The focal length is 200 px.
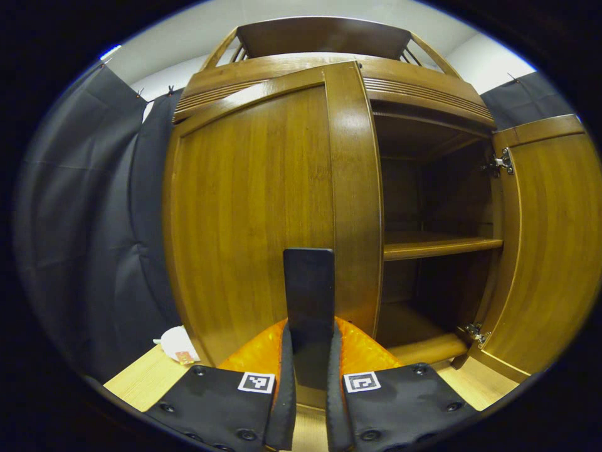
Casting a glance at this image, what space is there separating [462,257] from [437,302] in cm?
18.0

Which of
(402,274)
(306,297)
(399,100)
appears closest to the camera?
(306,297)

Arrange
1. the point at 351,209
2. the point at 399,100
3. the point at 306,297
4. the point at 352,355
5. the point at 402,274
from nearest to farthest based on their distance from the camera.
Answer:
1. the point at 352,355
2. the point at 306,297
3. the point at 351,209
4. the point at 399,100
5. the point at 402,274

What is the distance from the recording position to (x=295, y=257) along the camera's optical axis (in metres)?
0.124

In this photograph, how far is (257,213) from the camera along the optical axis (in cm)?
19.0

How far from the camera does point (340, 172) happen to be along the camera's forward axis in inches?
6.08

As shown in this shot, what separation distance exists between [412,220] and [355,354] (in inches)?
22.68

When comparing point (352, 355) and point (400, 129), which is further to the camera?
point (400, 129)

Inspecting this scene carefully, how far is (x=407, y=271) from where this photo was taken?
57.3cm

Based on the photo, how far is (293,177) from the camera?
0.571 ft

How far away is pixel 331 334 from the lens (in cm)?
11.4

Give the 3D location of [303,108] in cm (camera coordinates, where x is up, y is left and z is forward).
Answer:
(12.7, -0.2, 16.2)

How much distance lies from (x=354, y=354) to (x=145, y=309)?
102.4 centimetres

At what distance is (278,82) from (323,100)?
6.1cm

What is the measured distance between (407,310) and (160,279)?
3.378ft

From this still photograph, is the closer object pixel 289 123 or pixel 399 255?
pixel 289 123

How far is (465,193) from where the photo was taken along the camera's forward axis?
1.094 ft

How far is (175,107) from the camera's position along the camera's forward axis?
0.756 m

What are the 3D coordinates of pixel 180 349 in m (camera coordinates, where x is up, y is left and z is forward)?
(-0.354, 0.312, 0.350)

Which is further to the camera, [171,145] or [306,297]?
[171,145]

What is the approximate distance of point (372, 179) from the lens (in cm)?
14.7

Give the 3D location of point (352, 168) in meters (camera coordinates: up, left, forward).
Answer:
(0.052, -0.041, 0.151)

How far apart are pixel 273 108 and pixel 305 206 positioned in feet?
0.408
